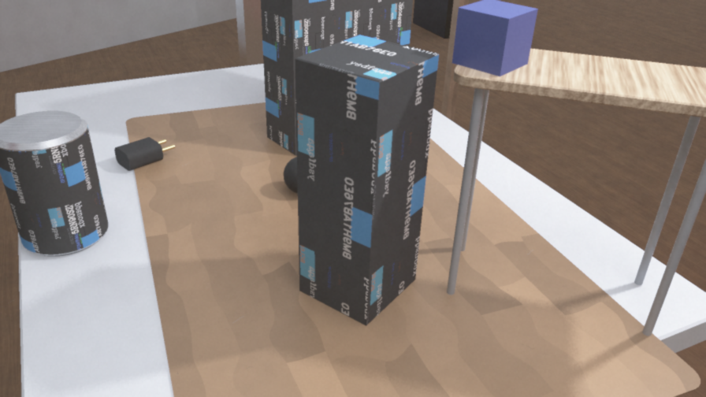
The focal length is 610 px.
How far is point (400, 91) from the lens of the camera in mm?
392

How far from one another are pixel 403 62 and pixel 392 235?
128 mm

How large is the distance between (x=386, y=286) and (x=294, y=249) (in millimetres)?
114

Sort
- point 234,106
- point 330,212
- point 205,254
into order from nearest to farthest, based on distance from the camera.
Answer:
point 330,212 < point 205,254 < point 234,106

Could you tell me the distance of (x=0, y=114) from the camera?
2417 mm

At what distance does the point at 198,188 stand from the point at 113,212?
0.087m

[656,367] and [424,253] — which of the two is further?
[424,253]

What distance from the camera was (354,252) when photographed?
0.442 meters

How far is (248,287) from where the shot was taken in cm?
50.5

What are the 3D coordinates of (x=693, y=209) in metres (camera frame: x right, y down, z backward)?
(0.230, 0.007, -0.410)

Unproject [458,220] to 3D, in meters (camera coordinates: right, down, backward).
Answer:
(0.081, 0.017, -0.468)

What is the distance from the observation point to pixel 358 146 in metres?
0.398

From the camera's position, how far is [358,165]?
0.404 meters

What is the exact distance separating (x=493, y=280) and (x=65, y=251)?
372 millimetres

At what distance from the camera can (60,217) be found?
51.4 centimetres

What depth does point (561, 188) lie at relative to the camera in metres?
2.037

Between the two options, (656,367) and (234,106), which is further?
(234,106)
